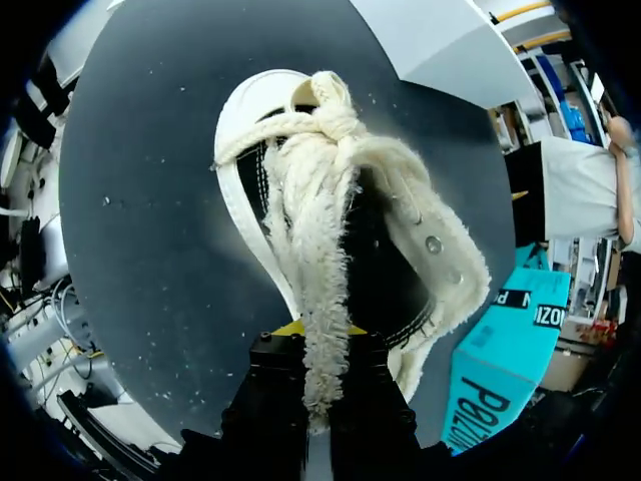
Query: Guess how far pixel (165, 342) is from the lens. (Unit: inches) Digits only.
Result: 4.6
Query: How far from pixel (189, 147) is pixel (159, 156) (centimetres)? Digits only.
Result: 2.5
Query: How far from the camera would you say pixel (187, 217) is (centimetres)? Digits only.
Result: 12.4
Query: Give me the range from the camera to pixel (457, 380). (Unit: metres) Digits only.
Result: 0.229
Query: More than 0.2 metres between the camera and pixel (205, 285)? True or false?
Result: False.
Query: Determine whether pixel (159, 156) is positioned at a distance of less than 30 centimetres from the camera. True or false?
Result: True.
